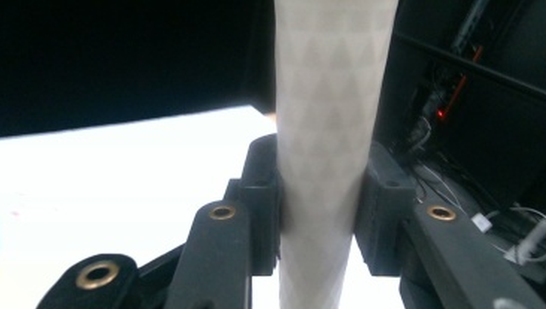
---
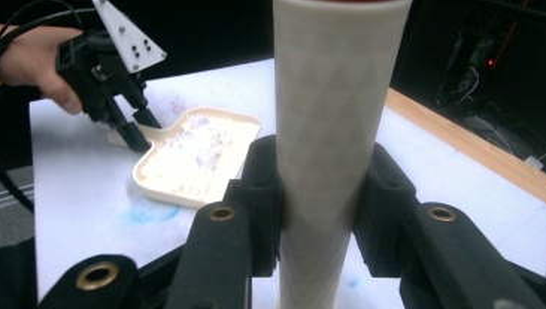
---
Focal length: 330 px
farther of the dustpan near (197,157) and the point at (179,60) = the point at (179,60)
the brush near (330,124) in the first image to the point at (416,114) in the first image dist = 69 in
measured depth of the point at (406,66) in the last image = 58 in
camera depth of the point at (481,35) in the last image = 64 in
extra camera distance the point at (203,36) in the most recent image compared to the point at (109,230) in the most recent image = 36 in
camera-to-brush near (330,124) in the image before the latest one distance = 3 in
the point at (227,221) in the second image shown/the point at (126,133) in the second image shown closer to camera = the point at (227,221) in the second image shown
